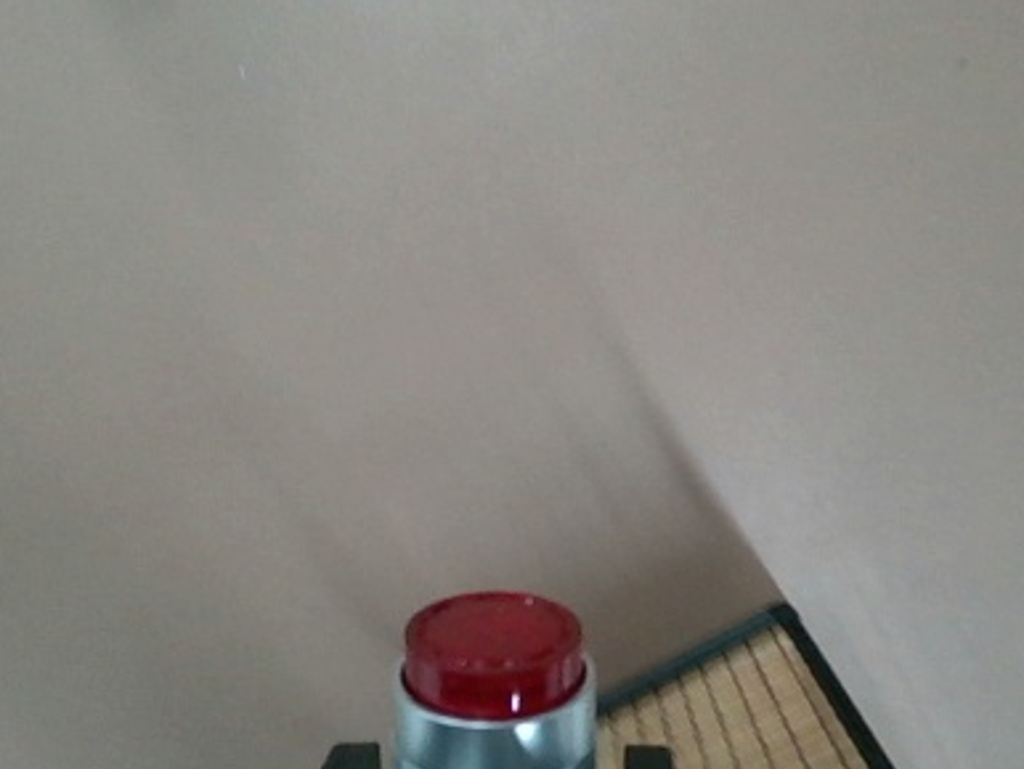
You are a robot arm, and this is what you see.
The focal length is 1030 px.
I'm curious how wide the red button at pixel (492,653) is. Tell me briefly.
To grasp the red button at pixel (492,653), the gripper must open about 2.3 centimetres.

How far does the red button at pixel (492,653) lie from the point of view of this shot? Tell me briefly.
The camera is separated from the red button at pixel (492,653) by 13.2 centimetres.

